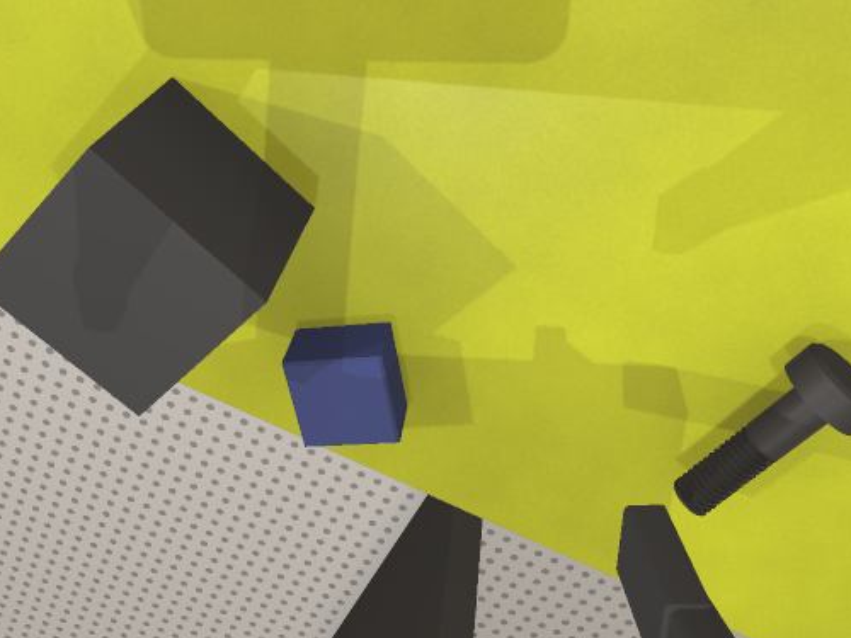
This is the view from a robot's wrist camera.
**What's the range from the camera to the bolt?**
0.189 m.

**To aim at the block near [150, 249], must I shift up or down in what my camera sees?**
Up.

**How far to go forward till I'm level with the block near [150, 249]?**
0.047 m.

